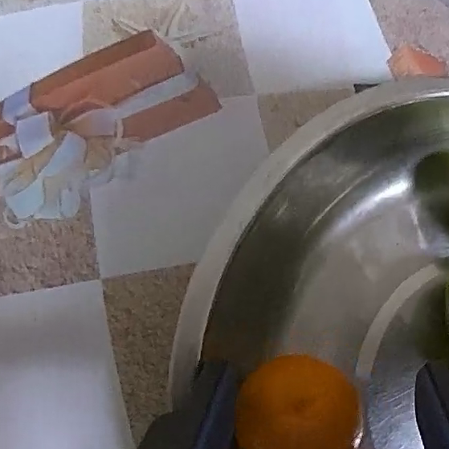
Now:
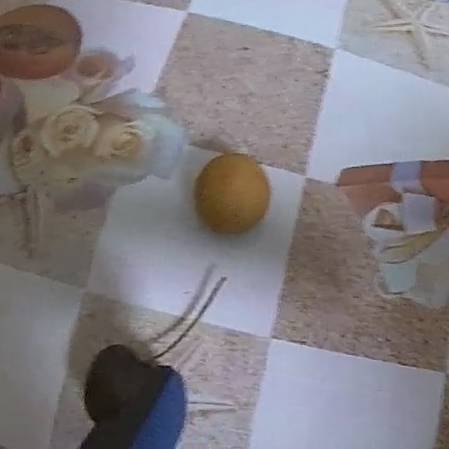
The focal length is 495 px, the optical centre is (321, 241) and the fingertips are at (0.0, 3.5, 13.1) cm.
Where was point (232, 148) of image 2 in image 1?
out of view
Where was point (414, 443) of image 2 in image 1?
[92, 365]
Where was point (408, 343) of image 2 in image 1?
[50, 262]
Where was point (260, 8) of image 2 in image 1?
out of view
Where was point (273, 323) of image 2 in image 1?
out of view
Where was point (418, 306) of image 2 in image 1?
[50, 222]
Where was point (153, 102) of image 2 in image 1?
out of view
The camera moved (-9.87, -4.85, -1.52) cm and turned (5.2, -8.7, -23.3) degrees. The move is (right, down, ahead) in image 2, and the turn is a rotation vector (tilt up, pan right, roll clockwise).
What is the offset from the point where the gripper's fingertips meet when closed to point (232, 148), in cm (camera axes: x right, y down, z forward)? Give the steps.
In image 1: out of view, so can't triangulate
Depth ~ 18.1 cm
Right of the camera = (x - centre x) * depth / focal length = (232 - 321) * 18.1 / 495 = -3.3 cm
Down from the camera = (y - centre y) * depth / focal length = (148 - 241) * 18.1 / 495 = -3.4 cm
From the fingertips = (right, down, depth) - fingertips = (-3.3, -3.4, 18.1) - (0.0, 3.5, 13.1) = (-3.3, -6.9, 5.0) cm
Is that point where the fingertips would close? no
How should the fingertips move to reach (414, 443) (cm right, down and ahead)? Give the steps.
In image 1: (92, 365)
Lens distortion: too large to triangulate
Depth ~ 16.7 cm
Right of the camera ~ 3.4 cm
Down from the camera ~ 7.3 cm
From the fingertips = (right, down, depth) - fingertips = (3.4, 7.3, 16.7) - (0.0, 3.5, 13.1) = (3.4, 3.8, 3.6) cm
Is that point where the fingertips would close? no
